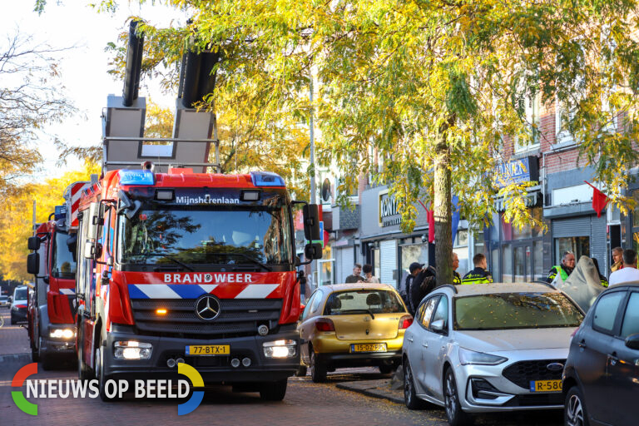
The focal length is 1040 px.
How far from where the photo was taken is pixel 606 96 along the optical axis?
1449 cm

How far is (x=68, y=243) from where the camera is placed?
708 inches

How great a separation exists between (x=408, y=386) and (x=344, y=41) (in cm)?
510

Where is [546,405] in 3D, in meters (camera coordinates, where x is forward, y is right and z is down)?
(9.98, 2.17, 1.85)

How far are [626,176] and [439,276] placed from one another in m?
3.00

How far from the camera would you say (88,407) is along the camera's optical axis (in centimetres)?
1269

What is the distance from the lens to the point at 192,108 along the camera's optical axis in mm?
17062

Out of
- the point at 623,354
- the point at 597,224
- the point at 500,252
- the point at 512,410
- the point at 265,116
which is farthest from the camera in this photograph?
the point at 500,252

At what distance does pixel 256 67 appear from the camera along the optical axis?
1603cm

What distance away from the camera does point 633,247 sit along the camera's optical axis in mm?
20750

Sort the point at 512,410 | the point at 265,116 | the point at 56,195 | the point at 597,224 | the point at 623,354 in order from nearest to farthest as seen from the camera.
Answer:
the point at 623,354 < the point at 512,410 < the point at 265,116 < the point at 597,224 < the point at 56,195

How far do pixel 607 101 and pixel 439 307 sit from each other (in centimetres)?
440

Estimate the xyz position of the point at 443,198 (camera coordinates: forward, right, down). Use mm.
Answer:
(15031, 1795, -210)

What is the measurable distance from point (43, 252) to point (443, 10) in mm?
11720

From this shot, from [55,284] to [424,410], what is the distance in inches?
371

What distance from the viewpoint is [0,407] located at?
516 inches

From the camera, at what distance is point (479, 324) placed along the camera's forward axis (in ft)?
36.3

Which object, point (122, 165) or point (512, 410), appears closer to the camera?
point (512, 410)

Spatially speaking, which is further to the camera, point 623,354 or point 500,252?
point 500,252

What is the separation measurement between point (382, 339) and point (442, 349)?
4980 millimetres

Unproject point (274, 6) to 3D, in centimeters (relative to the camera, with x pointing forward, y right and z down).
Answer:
(1459, -62, -290)

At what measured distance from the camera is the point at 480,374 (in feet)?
33.1

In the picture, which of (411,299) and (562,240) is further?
(562,240)
